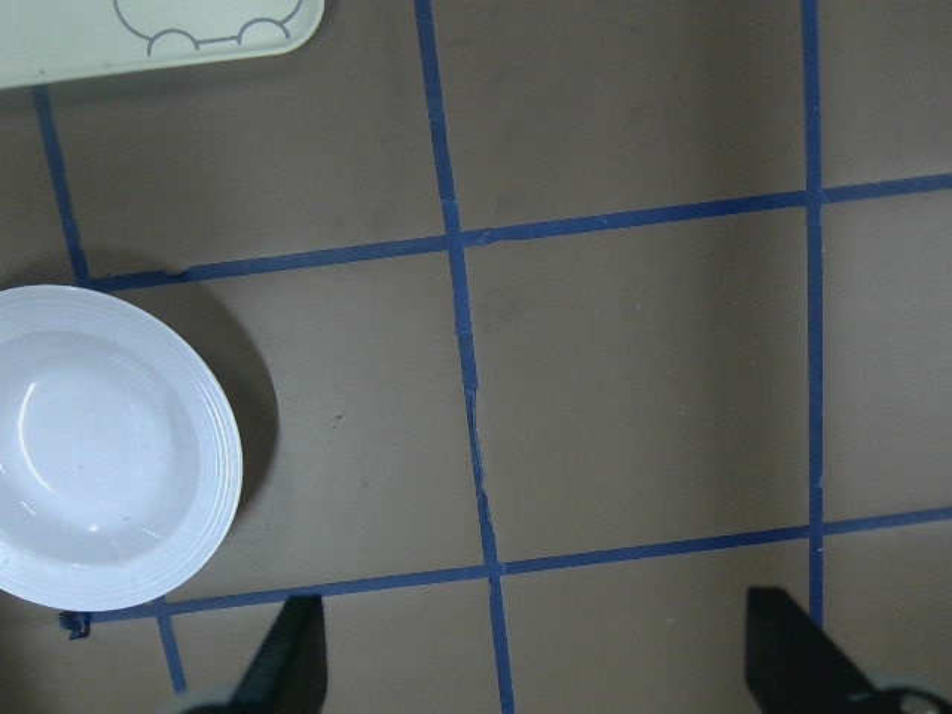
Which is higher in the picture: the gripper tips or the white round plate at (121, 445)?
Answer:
the white round plate at (121, 445)
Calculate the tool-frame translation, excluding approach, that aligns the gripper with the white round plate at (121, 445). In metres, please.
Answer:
left: 0.258 metres; down: 0.031 metres
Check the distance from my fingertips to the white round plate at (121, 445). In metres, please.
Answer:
0.404 metres
